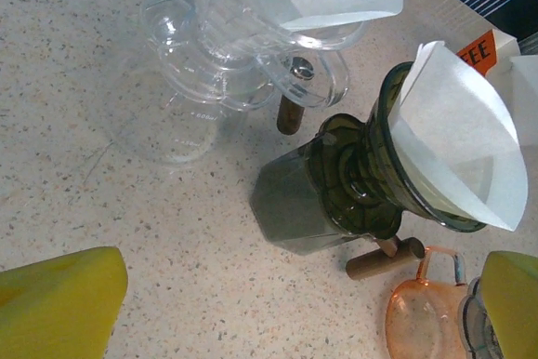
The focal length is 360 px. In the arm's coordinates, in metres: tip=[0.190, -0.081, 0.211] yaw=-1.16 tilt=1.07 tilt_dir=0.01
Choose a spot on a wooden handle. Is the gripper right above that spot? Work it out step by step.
Wooden handle: pixel (374, 262)
Going straight down, the gripper lands at: (128, 296)
Offset right in the picture ≈ 0.181 m
Offset up in the picture ≈ 0.032 m
Picture right, in the arm's axes = (cos(yaw), sin(yaw)) = (cos(-1.16), sin(-1.16)) = (0.399, -0.917)
Picture up, in the arm's axes = (-sin(yaw), cos(yaw)) = (0.917, 0.399)
Move = offset right × picture right + offset up × picture up = 0.181 × (0.399, -0.917) + 0.032 × (0.917, 0.399) = (0.102, -0.153) m
Target = tip + move = (0.190, -0.081) + (0.102, -0.153) = (0.292, -0.234) m
Length of the move = √(0.102² + (-0.153)²) = 0.184 m
Lined up (within 0.02 m)? 0.184 ≥ 0.02, so no
